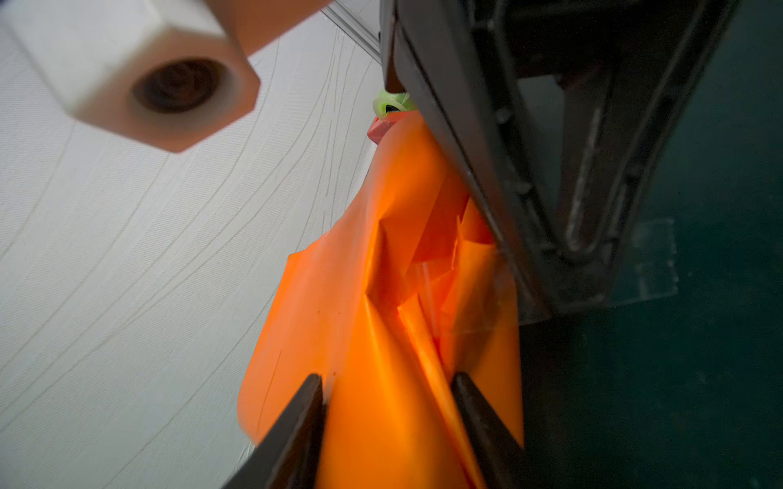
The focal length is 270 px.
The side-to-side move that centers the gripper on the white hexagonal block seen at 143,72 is 0.041 meters left.
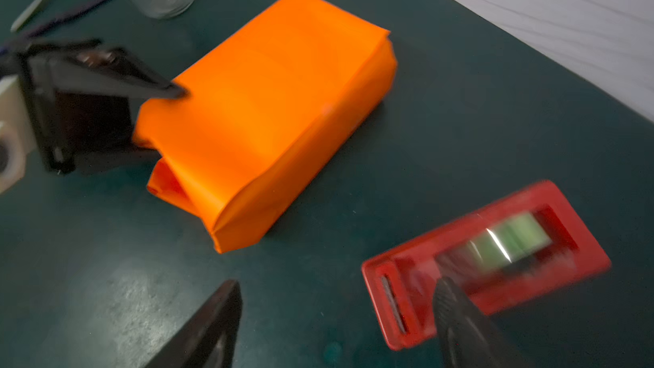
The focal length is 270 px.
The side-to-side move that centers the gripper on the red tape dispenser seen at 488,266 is 0.110 meters right.
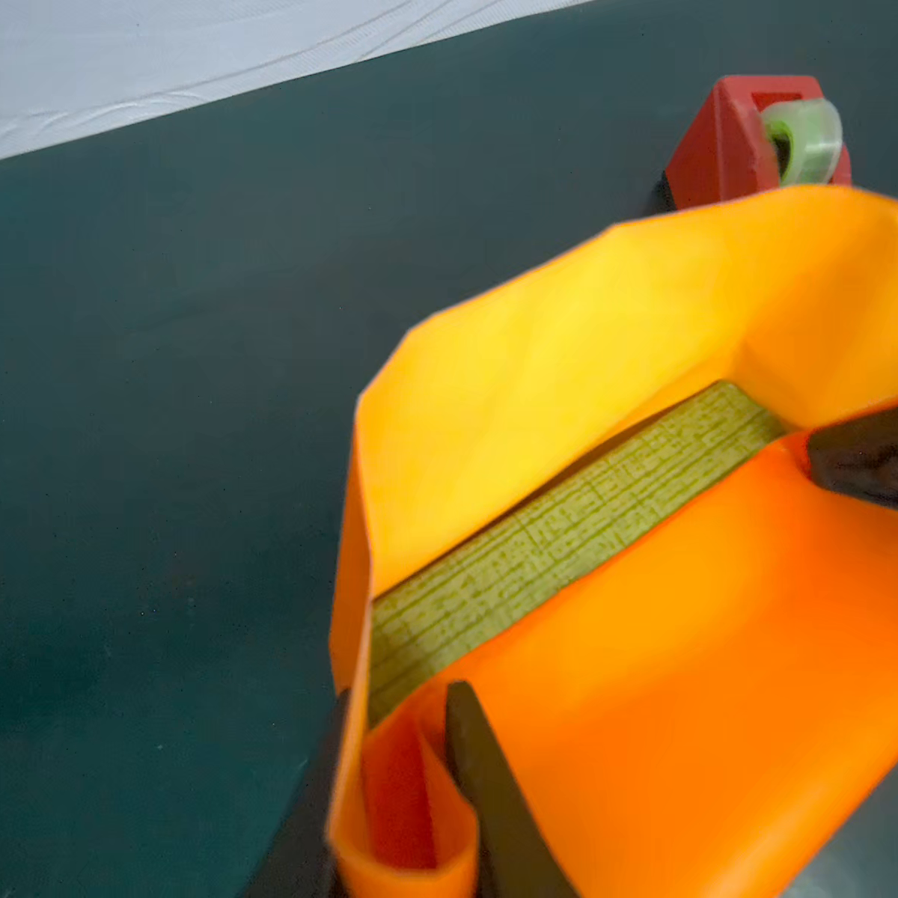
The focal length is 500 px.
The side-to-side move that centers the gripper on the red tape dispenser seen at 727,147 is 0.186 meters right.
